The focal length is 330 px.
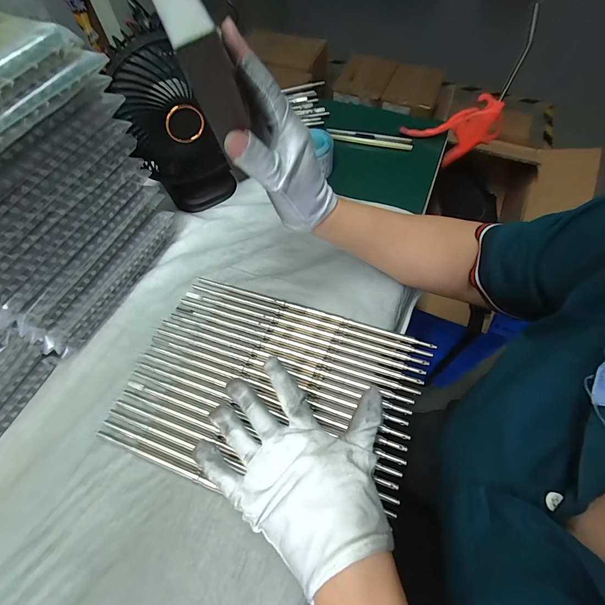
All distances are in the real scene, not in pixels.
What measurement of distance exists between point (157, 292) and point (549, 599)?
0.391 meters

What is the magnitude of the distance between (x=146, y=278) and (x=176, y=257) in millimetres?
42

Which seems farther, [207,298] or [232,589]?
[207,298]

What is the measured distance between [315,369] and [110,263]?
0.235 m

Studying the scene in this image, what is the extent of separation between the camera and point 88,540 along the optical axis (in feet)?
0.874

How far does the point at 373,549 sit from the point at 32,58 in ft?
1.211

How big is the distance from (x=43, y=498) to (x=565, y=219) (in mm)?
482

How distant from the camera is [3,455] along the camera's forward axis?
0.305 meters

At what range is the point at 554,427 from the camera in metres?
0.201

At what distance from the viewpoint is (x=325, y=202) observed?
11.20 inches

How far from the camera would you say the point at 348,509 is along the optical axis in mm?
213

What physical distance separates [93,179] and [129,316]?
0.475ft

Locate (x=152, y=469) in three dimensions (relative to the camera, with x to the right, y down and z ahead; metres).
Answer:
(-0.130, 0.145, 0.286)

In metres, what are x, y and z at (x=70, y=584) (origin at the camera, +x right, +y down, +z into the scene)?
(-0.177, 0.216, 0.253)

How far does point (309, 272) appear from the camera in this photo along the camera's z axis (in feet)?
1.224

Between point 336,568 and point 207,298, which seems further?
point 207,298

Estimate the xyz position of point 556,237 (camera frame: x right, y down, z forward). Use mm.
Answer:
(191, -49, 249)

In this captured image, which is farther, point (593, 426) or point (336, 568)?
point (336, 568)

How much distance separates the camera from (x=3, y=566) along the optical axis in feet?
0.853

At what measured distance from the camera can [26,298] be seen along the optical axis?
0.275 metres

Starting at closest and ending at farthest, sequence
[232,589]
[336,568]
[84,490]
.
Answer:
[336,568], [232,589], [84,490]

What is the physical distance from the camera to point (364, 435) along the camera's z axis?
24.7cm

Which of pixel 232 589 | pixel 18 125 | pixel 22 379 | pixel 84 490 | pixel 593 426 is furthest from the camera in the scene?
pixel 22 379
